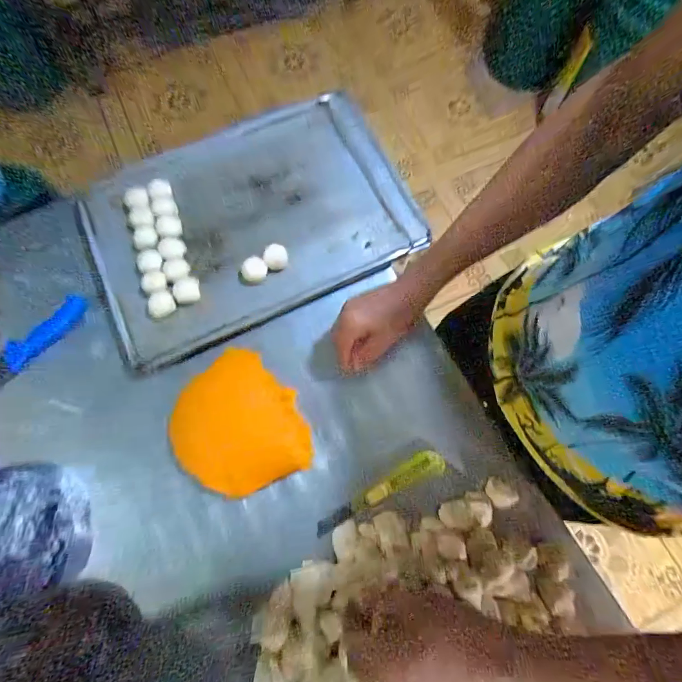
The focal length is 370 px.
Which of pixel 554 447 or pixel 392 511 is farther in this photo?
pixel 392 511

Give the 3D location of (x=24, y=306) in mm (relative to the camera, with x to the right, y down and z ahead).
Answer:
(-486, -53, 564)

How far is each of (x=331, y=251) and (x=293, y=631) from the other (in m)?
0.50

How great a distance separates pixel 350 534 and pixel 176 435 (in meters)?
0.26

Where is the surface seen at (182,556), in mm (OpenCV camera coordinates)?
(-213, 288, 491)

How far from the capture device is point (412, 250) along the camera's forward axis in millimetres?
579

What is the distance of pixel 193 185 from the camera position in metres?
0.58

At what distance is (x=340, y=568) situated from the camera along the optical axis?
437 mm

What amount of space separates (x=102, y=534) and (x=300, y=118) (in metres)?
0.70

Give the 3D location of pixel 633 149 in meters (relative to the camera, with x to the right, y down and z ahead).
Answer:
(0.277, -0.182, 0.348)

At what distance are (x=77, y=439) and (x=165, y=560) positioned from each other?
0.21m

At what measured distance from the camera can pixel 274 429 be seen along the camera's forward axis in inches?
19.90

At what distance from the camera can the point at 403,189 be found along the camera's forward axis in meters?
0.60

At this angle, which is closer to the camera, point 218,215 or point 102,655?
point 102,655

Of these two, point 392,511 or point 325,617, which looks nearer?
point 325,617

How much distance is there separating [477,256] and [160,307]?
0.43 metres

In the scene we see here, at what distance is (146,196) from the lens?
56.5 centimetres

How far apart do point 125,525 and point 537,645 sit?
49.6 centimetres

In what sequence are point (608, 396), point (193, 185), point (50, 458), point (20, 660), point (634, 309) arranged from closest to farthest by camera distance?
point (634, 309)
point (608, 396)
point (20, 660)
point (50, 458)
point (193, 185)

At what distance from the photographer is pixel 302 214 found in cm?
59.7

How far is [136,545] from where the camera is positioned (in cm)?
48.8

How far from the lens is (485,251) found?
0.43m

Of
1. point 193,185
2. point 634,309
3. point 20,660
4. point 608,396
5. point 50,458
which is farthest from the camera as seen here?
point 193,185
